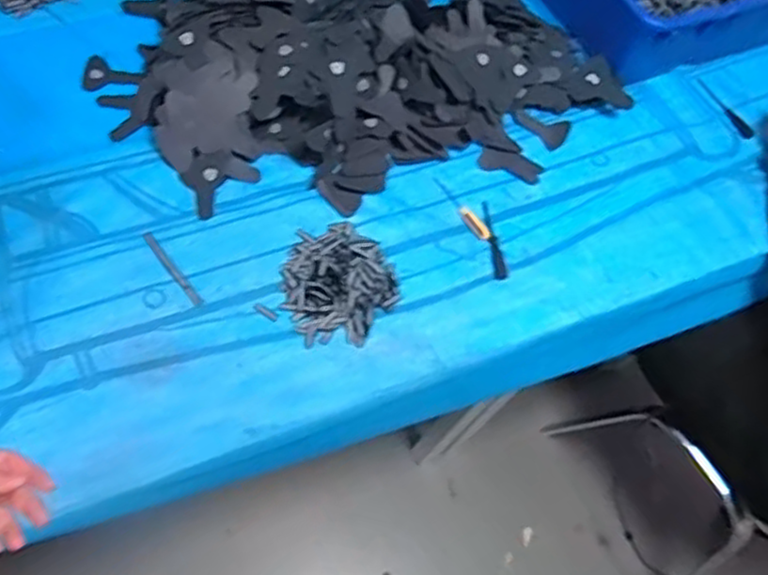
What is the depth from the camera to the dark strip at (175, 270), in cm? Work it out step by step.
Edge pixels: (144, 233), (201, 306)
Real size across the view ~ 12.6 cm
Size in pixels = sqrt((201 - 144)**2 + (306 - 233)**2) = 93 px
Focal length ~ 720 px
Distance = focal length * real size / size in pixels = 720 * 12.6 / 93 = 97.5 cm
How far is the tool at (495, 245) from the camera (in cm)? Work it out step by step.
Edge pixels: (484, 203), (503, 279)
Real size across the view ~ 11.3 cm
Size in pixels = sqrt((503 - 484)**2 + (279 - 203)**2) = 78 px
Distance = focal length * real size / size in pixels = 720 * 11.3 / 78 = 104.3 cm
